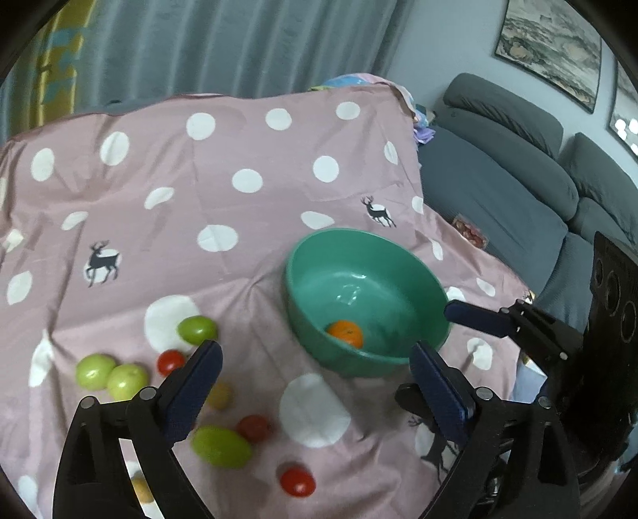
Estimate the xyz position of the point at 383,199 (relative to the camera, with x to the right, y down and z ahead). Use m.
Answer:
(0.173, -0.192, 0.607)

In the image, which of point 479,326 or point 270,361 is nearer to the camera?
point 479,326

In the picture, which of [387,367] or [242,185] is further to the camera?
[242,185]

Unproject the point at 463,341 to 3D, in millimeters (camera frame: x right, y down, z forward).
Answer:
(244, 116, 344)

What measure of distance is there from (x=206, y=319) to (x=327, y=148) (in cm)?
51.6

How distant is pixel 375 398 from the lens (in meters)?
0.237

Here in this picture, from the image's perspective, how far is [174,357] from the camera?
0.198 m

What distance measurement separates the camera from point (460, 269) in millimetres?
558

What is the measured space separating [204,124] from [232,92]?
48.7 cm

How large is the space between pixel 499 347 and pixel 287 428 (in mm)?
405

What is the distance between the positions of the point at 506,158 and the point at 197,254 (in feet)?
3.269

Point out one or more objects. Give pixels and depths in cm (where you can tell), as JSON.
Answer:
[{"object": "green bowl", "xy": [383, 260], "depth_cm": 36.0}, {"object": "orange", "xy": [345, 333]}, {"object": "grey sofa", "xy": [510, 192], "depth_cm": 59.8}]

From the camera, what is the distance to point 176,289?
0.277m

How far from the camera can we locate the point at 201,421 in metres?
0.180

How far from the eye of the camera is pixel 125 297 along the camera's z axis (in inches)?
9.40

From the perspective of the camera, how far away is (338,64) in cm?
89.6

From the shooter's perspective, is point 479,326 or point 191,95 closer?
point 479,326

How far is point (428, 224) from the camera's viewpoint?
65.2 centimetres
